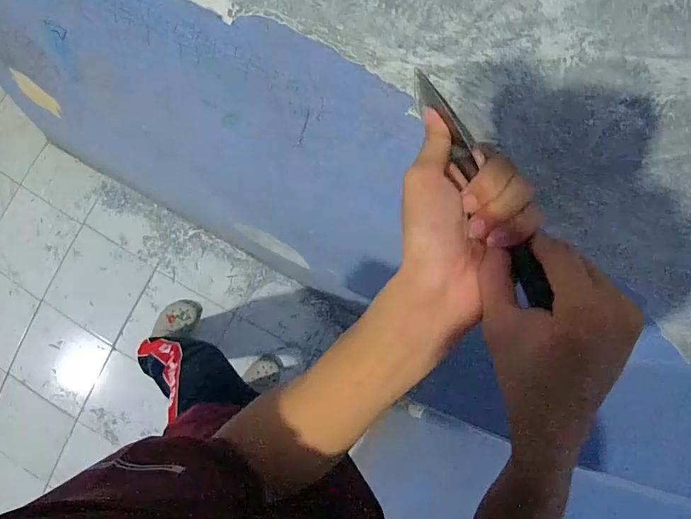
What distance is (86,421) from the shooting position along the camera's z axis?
1.197 meters

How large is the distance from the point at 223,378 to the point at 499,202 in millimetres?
643

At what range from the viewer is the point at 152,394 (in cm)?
128.1

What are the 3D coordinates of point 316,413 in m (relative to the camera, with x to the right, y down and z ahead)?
(-0.019, 0.108, 0.295)

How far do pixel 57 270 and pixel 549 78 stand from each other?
1.508m

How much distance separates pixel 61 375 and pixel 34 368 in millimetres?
109

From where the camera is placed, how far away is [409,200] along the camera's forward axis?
0.838 feet

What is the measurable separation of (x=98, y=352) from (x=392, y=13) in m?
1.402

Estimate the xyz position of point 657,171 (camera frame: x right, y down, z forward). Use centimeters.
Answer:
(21.4, -5.4, 23.6)

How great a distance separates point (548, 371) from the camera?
220 millimetres

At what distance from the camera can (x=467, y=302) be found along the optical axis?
244mm

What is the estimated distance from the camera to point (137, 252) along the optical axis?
1.340 meters

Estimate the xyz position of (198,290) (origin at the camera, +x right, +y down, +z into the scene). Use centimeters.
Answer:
(-48.9, 10.5, 140.0)

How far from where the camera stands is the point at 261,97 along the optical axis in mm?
402

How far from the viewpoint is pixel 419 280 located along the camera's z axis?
247mm

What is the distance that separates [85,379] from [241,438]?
1.218 meters

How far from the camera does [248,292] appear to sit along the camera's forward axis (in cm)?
145.8

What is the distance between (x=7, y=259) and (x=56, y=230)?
0.225 metres
